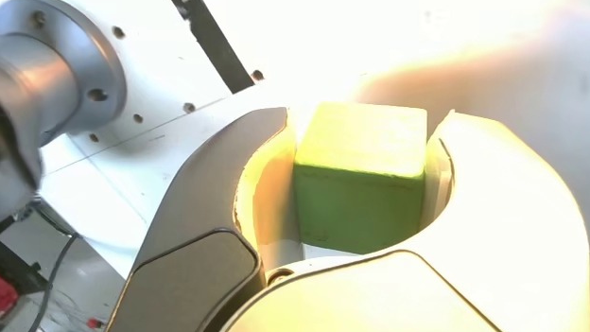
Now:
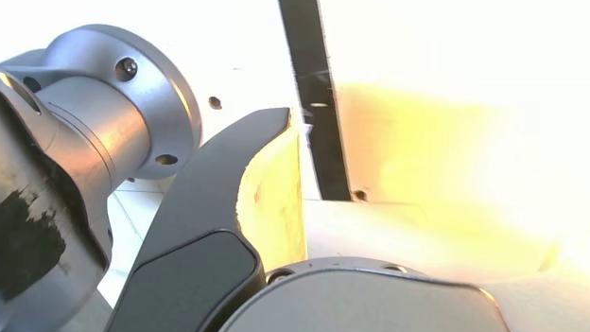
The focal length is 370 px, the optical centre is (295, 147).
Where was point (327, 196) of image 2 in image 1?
[235, 88]
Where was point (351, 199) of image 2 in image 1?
[253, 82]
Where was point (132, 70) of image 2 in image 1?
[44, 20]
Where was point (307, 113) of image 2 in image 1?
[182, 9]
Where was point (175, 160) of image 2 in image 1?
[105, 96]
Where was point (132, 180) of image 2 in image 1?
[96, 139]
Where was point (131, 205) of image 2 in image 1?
[106, 168]
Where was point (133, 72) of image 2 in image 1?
[45, 21]
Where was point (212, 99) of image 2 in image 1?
[115, 30]
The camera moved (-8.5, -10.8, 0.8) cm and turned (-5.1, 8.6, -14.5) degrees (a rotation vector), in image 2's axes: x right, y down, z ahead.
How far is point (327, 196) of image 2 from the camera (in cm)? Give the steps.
Same point in image 1: (235, 88)
Lens distortion: small
Corrected for the turn = (235, 88) rotated by (5.1, -8.6, 14.5) degrees = (197, 30)
Shift in y = 30 - 196 = -166 px
Pixels from centre = 30 - 147 = -117 px
Depth = (focal length × move down - pixels from centre × move ahead) / shift = (370 × (-10.8) - (-117) × 0.8) / (-166) = (-3996 - (-93.6)) / (-166) = -3902.4 / (-166) = 23.5 cm
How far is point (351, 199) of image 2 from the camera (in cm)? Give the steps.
Same point in image 1: (253, 82)
Lens distortion: small
Corrected for the turn = (253, 82) rotated by (5.1, -8.6, 14.5) degrees = (217, 29)
Shift in y = 29 - 199 = -170 px
Pixels from centre = 29 - 147 = -118 px
Depth = (focal length × move down - pixels from centre × move ahead) / shift = (370 × (-10.8) - (-118) × 0.8) / (-170) = (-3996 - (-94.4)) / (-170) = -3901.6 / (-170) = 23.0 cm
